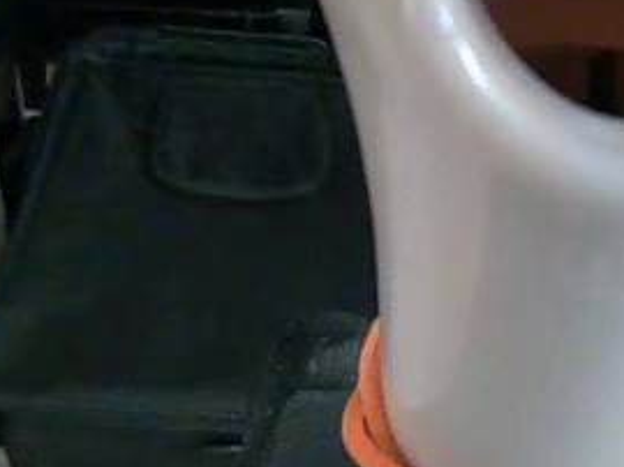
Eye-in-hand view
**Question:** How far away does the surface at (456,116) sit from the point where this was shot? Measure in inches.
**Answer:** 2.5 inches

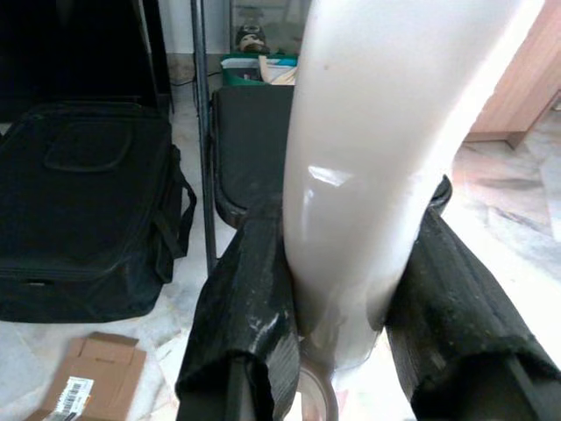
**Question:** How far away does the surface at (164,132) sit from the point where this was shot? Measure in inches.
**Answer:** 33.3 inches

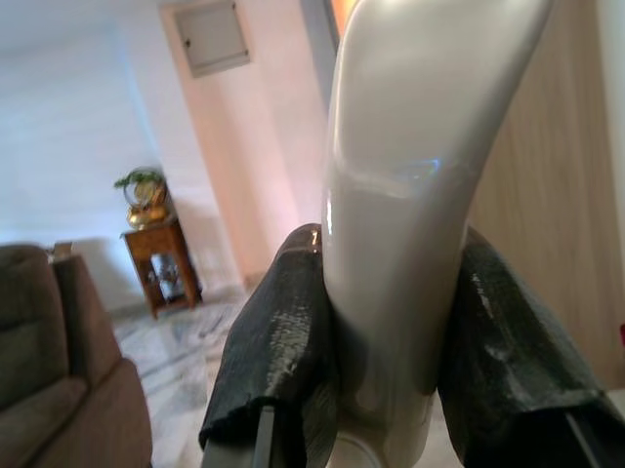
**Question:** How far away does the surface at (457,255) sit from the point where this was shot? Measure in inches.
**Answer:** 2.4 inches

